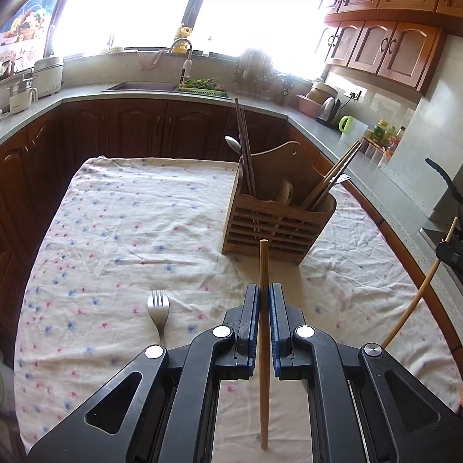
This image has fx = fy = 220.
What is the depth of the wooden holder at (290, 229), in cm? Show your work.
True size ≈ 19.0 cm
Edge pixels: (275, 259), (289, 142)
Size in pixels = sqrt((289 - 275)^2 + (259 - 142)^2) = 118 px
Distance = focal length * true size / size in pixels = 220 * 19.0 / 118 = 35.4 cm
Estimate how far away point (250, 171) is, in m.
0.309
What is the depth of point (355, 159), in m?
0.897
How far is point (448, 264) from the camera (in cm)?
15.7
